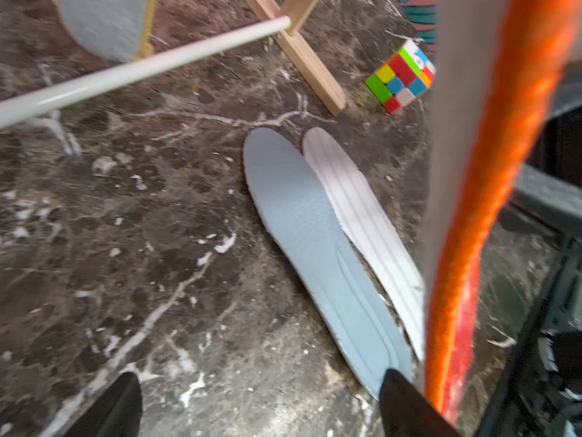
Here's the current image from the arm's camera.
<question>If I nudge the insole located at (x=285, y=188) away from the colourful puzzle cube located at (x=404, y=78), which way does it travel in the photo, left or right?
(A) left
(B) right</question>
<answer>A</answer>
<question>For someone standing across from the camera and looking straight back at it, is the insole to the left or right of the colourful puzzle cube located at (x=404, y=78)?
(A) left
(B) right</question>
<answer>B</answer>
